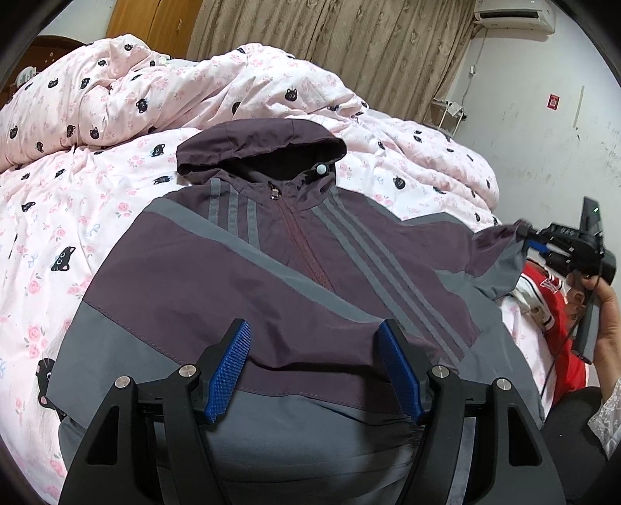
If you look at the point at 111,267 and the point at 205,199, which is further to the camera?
the point at 205,199

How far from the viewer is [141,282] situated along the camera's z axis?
4.55 inches

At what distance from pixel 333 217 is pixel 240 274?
135 mm

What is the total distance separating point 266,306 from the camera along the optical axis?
0.433 ft

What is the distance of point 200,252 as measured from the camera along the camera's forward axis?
147 millimetres

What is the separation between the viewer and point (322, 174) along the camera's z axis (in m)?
0.300

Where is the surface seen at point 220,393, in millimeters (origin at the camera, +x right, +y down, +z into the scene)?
(-33, 48, 72)

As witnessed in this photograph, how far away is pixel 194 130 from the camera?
34.2 centimetres

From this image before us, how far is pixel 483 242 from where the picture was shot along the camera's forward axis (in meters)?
0.297

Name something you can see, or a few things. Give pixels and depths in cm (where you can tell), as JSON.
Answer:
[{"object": "pink cat-print quilt", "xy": [97, 194]}, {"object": "curtain", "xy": [349, 51]}, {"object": "hood", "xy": [255, 149], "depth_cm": 28.0}, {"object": "maroon-and-grey hooded jacket", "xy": [294, 264]}]

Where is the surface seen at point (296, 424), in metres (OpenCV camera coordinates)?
(-0.007, 0.074, 0.089)

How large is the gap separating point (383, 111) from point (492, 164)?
1.043 meters

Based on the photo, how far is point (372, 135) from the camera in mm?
452

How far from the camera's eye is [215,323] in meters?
0.118

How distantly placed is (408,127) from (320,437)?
0.915 metres

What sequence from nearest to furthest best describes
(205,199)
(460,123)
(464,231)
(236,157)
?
1. (205,199)
2. (236,157)
3. (464,231)
4. (460,123)

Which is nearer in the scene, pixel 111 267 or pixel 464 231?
pixel 111 267

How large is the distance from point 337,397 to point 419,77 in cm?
237.1
